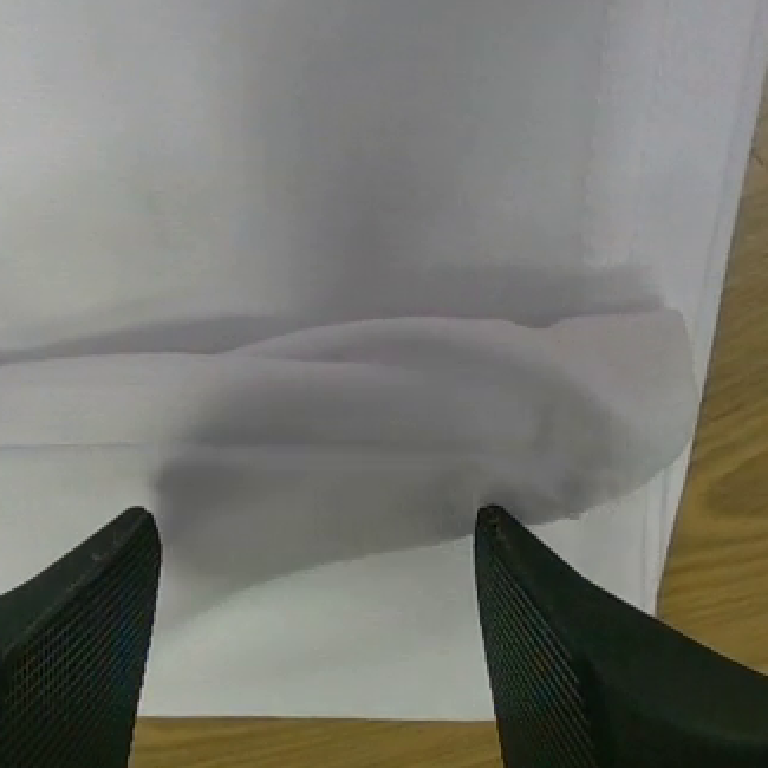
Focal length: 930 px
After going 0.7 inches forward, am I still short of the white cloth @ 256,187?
yep
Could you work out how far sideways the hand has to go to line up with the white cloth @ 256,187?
0.3 inches left
